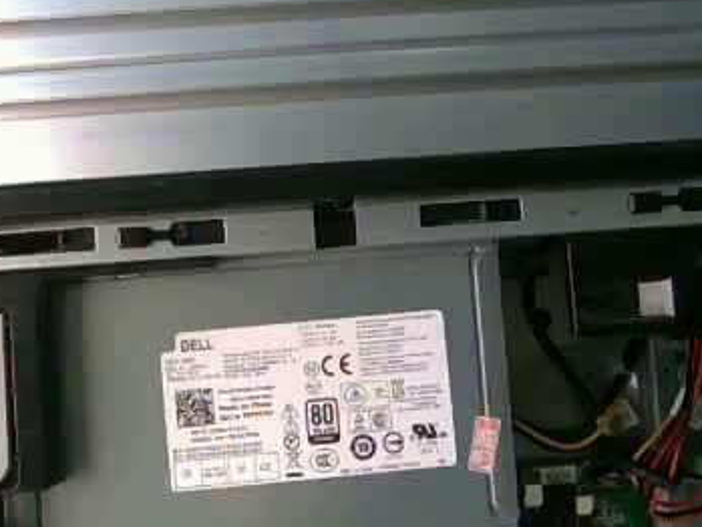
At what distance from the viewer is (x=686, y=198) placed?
0.704 feet

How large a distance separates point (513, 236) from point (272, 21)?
220 mm

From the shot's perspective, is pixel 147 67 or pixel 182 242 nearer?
pixel 182 242

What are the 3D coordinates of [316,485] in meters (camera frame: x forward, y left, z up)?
(0.213, 0.009, -0.060)

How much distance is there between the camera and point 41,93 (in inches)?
14.88

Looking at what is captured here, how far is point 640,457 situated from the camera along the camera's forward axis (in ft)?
1.069

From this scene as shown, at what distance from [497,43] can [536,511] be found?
8.66 inches

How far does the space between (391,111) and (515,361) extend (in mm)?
132

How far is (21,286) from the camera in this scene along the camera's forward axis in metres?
0.204

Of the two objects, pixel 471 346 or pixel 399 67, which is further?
pixel 399 67

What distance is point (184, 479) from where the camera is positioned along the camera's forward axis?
211 millimetres

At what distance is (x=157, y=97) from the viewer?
0.380 meters

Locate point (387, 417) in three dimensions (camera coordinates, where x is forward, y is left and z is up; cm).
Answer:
(21.5, -1.0, -4.2)

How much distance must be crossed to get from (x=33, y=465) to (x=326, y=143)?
0.222 metres

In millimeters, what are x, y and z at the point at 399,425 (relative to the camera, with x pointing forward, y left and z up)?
(215, -13, -44)

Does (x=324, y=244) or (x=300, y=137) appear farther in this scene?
(x=300, y=137)

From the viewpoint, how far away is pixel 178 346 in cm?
21.4

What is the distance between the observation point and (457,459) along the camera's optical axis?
21.5 centimetres

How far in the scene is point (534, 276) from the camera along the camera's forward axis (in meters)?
0.370

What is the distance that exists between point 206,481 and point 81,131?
8.80 inches

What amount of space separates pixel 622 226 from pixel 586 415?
0.175 m
